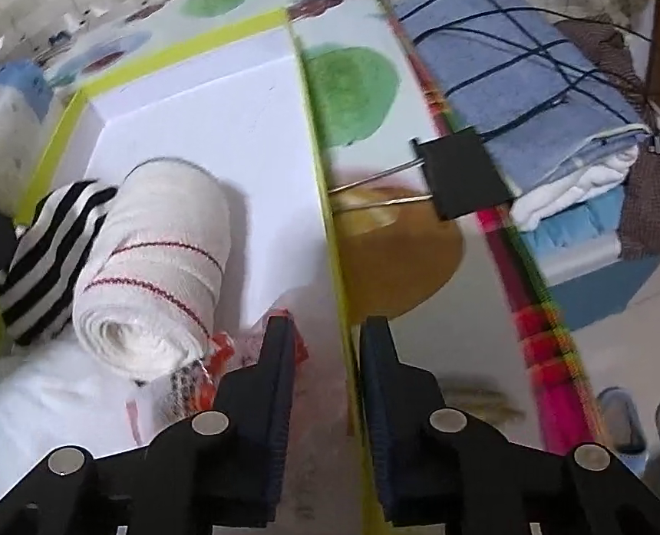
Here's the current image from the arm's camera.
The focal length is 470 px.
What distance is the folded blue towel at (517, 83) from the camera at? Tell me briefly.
Estimated at 19.2 in.

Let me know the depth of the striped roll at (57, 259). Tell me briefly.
Roughly 6.4 in from the viewpoint.

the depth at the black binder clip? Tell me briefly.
About 7.4 in from the camera.

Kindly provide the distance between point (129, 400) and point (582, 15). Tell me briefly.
Approximately 31.9 in.

